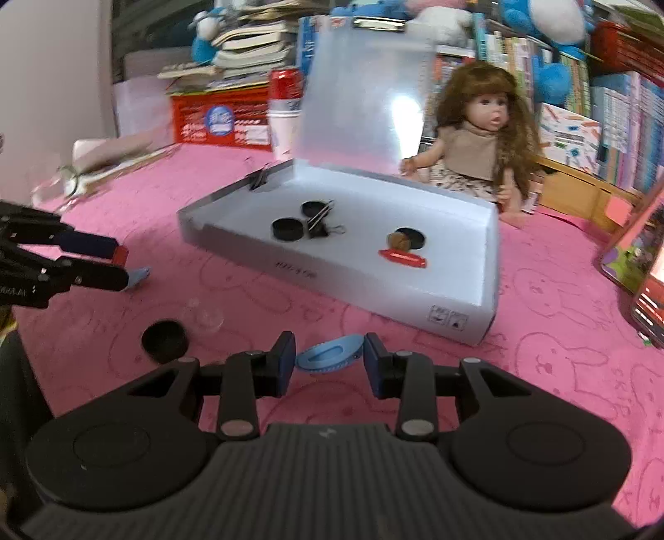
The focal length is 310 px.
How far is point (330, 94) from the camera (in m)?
0.496
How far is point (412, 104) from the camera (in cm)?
45.5
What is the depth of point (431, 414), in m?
0.061
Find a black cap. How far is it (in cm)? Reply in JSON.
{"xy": [164, 341], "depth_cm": 18.5}
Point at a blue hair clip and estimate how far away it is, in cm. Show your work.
Pixel: (329, 356)
Endpoints: (326, 341), (336, 370)
Size in the image = √((336 − 326)² + (370 − 341)²) = 31 px
Physical size ≈ 1.5 cm
Distance from the camera = focal length × physical size / size in the image = 310 × 1.5 / 31 = 15.0 cm
